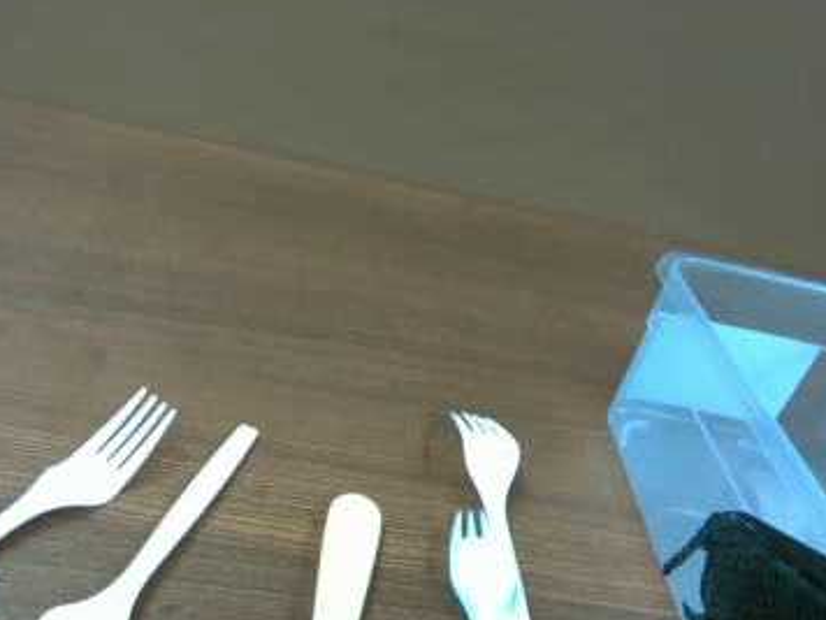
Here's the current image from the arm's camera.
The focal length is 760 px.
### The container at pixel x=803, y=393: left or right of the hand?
Right.

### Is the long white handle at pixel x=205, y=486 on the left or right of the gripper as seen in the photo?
Left.

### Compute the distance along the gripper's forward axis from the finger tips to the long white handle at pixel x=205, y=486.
0.173 m.

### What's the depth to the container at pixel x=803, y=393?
0.411 m.

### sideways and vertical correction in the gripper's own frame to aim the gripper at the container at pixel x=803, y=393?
Right by 0.250 m, down by 0.163 m.

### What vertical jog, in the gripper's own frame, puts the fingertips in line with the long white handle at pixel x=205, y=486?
Down by 0.141 m.

